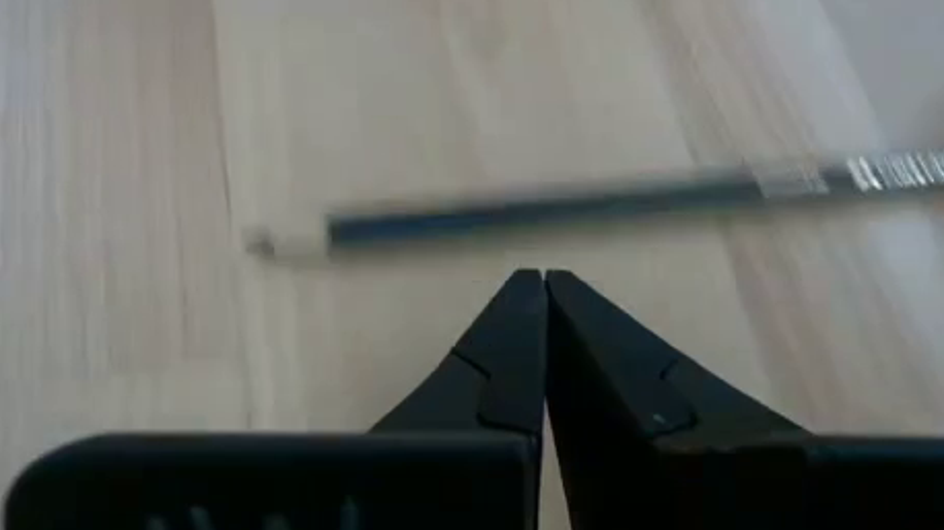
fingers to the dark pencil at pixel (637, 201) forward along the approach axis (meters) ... 0.031
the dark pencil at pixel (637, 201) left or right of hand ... right
